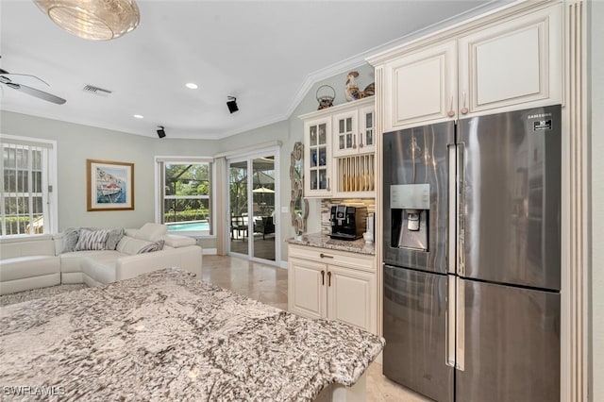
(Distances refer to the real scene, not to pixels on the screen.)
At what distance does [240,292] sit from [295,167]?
208cm

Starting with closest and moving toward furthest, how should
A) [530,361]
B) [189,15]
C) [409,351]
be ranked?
[530,361]
[409,351]
[189,15]

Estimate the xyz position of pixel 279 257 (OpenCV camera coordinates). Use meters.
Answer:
(-0.42, 1.07, 4.90)

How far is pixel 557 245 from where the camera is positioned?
4.50ft

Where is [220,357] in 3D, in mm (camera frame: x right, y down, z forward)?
(-211, 403, 667)

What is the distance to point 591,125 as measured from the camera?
1360 millimetres

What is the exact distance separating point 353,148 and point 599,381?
7.33 ft

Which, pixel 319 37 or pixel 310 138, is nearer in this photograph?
pixel 319 37

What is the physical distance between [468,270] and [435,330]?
1.52ft

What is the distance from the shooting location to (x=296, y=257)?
2715 mm

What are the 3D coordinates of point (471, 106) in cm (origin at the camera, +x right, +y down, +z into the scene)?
(107, -60, 163)

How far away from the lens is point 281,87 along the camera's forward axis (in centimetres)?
366

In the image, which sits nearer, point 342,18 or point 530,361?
point 530,361

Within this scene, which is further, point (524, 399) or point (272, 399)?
point (524, 399)

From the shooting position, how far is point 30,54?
8.95 ft

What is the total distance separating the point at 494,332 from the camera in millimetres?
1521

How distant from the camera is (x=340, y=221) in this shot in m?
2.79

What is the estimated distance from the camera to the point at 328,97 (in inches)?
122

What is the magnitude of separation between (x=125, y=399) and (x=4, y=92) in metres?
5.18

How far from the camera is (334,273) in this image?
240 cm

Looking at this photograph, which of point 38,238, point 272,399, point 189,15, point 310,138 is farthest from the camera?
point 38,238

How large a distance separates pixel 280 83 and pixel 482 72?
8.34ft

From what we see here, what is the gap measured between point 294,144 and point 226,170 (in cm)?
250
